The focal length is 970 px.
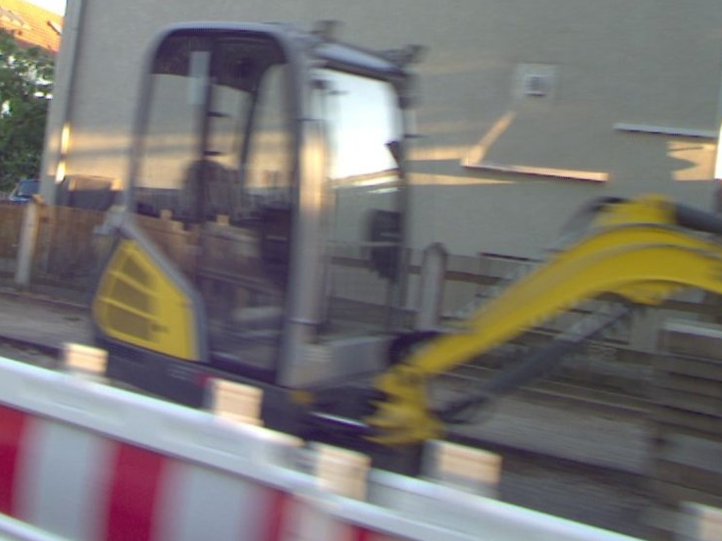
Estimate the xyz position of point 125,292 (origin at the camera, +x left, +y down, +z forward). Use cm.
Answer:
(123, 12, 495)

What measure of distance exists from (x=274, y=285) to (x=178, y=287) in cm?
55

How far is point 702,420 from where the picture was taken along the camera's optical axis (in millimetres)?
5029

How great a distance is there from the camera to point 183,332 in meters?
4.70

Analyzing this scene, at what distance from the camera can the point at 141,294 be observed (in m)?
4.88

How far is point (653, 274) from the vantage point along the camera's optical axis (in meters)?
4.41

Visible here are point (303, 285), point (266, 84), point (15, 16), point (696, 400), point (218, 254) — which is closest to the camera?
point (303, 285)

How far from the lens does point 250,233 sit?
4.67 meters

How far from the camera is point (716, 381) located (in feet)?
16.3

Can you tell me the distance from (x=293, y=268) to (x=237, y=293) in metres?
0.50

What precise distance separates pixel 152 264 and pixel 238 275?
1.63ft

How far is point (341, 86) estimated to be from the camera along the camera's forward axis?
4.55 metres

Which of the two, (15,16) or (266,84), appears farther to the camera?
(15,16)

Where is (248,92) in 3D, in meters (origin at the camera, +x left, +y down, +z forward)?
(0.65, -0.98, 5.52)

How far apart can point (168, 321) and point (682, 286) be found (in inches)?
89.4

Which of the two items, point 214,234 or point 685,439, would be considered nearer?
point 214,234

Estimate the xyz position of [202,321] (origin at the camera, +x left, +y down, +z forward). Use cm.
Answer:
(77, 25, 468)

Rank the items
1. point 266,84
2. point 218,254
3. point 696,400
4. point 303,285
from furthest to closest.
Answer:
1. point 266,84
2. point 696,400
3. point 218,254
4. point 303,285

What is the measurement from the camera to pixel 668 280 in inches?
173

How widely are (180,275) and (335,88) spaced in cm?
116

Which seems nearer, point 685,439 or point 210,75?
point 210,75

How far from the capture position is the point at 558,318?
4472 mm

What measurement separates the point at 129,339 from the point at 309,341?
1.07 m
